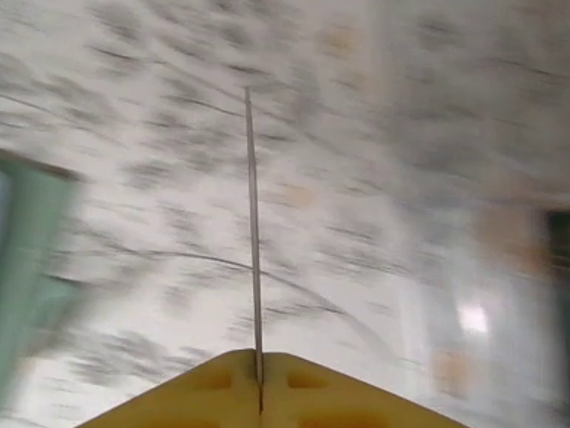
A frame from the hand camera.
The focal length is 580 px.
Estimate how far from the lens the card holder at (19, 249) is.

23.7 cm

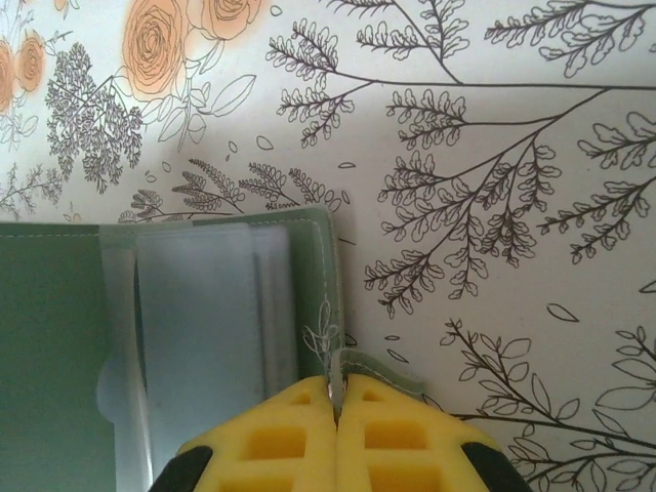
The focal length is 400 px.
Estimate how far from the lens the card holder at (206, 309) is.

10.9 cm

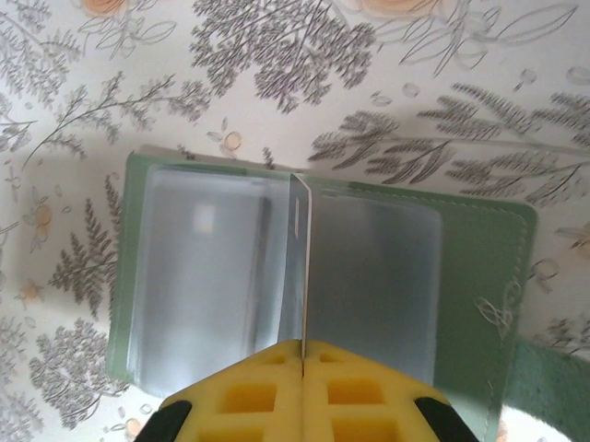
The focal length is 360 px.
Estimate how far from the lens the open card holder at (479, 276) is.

11.2 cm

